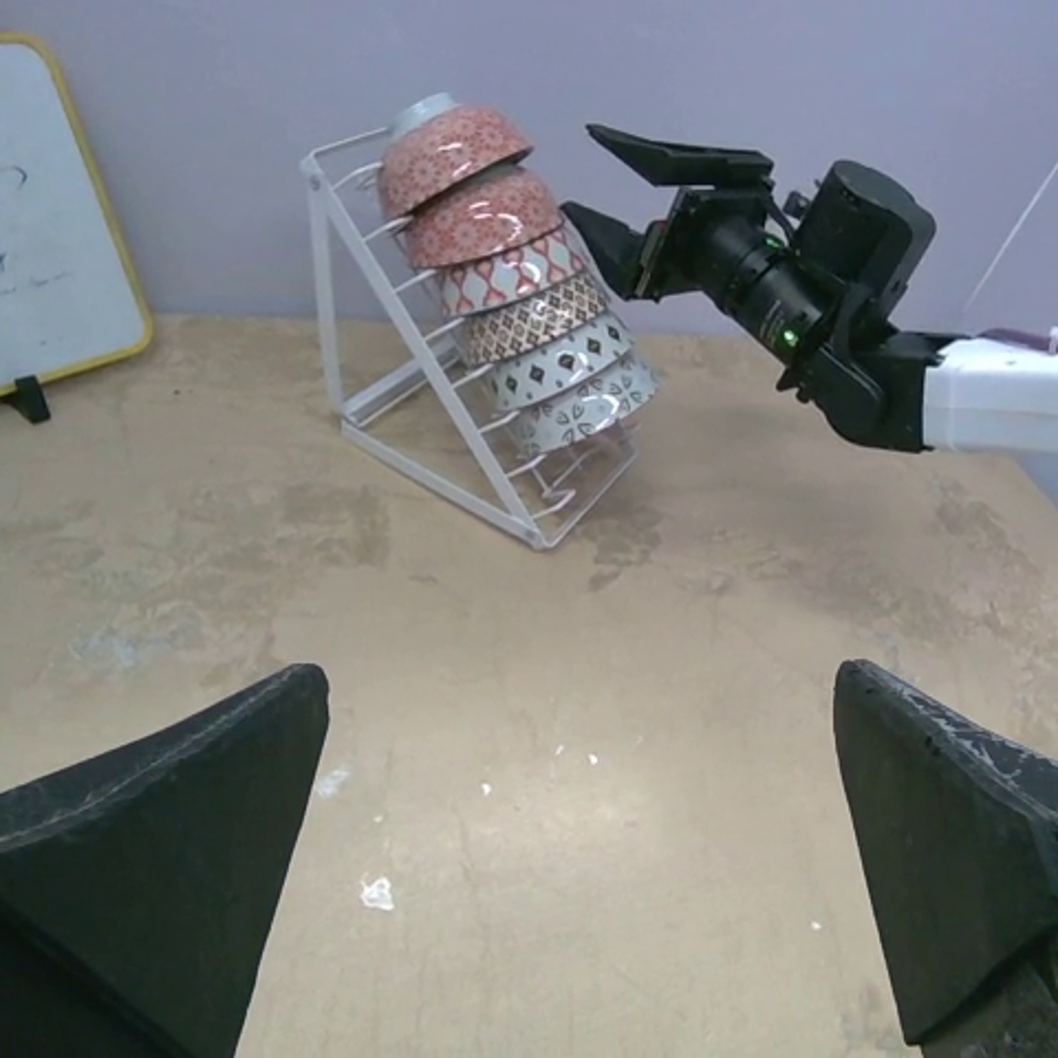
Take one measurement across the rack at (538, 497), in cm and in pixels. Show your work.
Physical span ≈ 28.4 cm
Edges: (311, 218), (569, 527)
Span in pixels = √((569 - 311)² + (527 - 218)²) = 403 px
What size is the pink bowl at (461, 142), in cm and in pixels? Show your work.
Physical span ≈ 9.4 cm
Edges: (380, 183), (509, 122)
Span in pixels = √((509 - 380)² + (183 - 122)²) = 143 px
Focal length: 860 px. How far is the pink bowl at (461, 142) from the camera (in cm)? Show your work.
Distance from the camera = focal length × physical span / span in pixels = 860 × 9.4 / 143 = 56.5 cm
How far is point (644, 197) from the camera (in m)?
0.808
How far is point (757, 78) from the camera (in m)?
0.761
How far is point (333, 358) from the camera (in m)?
0.625
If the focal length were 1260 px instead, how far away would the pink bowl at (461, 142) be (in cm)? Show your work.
Distance from the camera = focal length × physical span / span in pixels = 1260 × 9.4 / 143 = 82.8 cm
